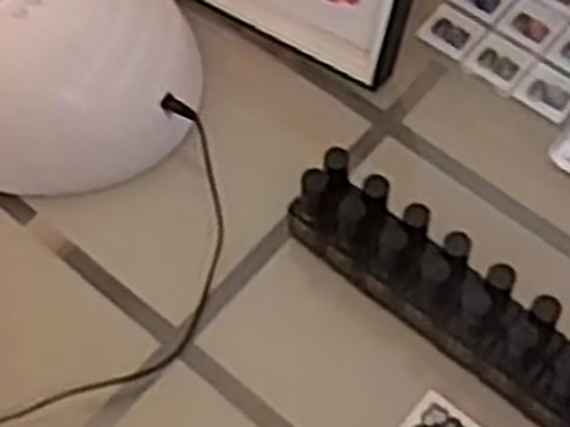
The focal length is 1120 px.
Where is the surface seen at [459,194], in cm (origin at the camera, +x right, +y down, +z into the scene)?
(12.3, -1.4, 79.6)

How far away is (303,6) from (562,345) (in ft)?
1.017

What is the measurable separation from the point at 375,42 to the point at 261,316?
0.682 feet

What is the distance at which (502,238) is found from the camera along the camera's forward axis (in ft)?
2.535

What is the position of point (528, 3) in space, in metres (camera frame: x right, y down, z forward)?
(0.186, -0.160, 0.849)

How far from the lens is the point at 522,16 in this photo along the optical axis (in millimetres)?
844

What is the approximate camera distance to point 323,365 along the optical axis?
78.0 centimetres

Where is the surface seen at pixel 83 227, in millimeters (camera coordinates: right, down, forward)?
(-150, 10, 836)

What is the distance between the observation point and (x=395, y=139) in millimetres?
818

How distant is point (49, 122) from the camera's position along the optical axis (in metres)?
0.789

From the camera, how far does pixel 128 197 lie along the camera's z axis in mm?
833

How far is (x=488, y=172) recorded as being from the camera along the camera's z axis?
2.621ft

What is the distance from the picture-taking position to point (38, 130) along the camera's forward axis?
2.601 ft

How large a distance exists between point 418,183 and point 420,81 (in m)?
0.082

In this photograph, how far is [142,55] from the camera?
2.534 feet
